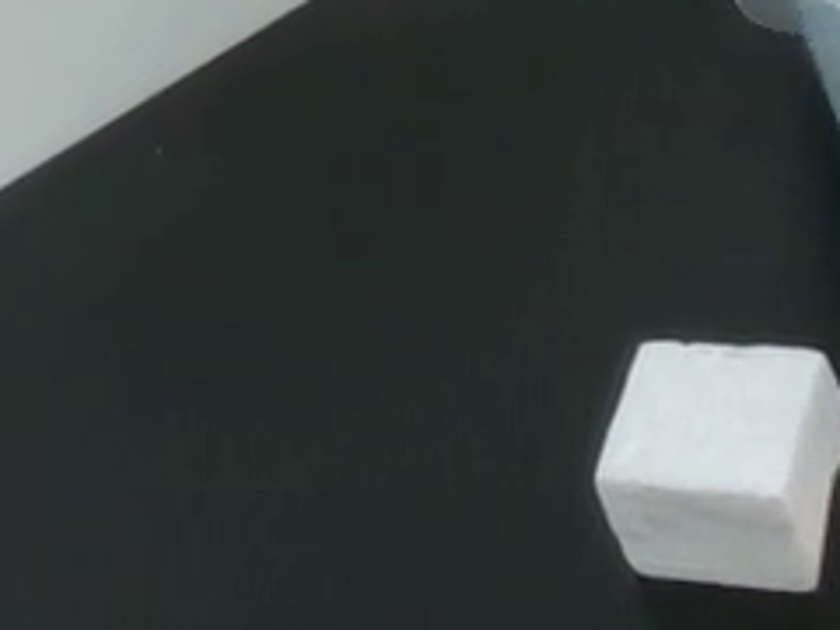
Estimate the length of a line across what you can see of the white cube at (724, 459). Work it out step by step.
Physical span ≈ 4.3 cm
Edges: (711, 584), (736, 347)
Span in the image = √((736 − 711)² + (584 − 347)²) = 238 px
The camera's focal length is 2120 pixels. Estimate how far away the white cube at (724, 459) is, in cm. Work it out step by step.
Depth = focal length × physical span ÷ span in the image = 2120 × 4.3 ÷ 238 = 38.3 cm
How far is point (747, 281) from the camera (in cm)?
45.1
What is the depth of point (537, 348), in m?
0.460
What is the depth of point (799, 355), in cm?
38.6
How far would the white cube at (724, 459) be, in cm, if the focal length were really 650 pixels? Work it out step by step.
Depth = focal length × physical span ÷ span in the image = 650 × 4.3 ÷ 238 = 11.7 cm
